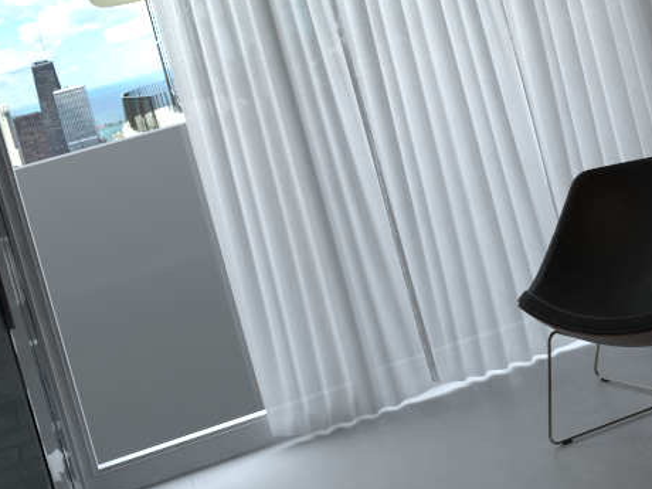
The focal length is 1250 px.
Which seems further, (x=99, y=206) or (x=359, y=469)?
(x=99, y=206)

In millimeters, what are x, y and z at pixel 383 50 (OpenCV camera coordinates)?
(204, -690, 4407)

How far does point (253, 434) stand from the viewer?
4.50m

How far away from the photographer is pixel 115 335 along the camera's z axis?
442 cm

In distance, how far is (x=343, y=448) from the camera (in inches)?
168

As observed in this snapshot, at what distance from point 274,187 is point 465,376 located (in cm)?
99

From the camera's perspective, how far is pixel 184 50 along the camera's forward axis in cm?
430

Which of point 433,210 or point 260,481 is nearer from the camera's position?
point 260,481

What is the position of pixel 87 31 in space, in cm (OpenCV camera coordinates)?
(-83, -74, 430)

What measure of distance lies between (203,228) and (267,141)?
389 millimetres

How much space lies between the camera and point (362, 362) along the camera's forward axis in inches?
176

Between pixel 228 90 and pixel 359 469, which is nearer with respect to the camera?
pixel 359 469

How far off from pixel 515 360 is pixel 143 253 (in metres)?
1.41

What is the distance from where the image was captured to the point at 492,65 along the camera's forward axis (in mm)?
4441

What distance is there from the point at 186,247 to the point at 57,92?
70cm

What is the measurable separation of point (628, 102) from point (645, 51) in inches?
8.2

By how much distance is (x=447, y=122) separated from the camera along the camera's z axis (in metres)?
4.47

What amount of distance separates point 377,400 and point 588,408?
845 millimetres

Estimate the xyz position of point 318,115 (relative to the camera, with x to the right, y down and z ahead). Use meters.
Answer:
(-0.03, -0.45, 4.36)

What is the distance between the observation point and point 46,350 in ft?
14.1

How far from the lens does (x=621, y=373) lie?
4.22 metres
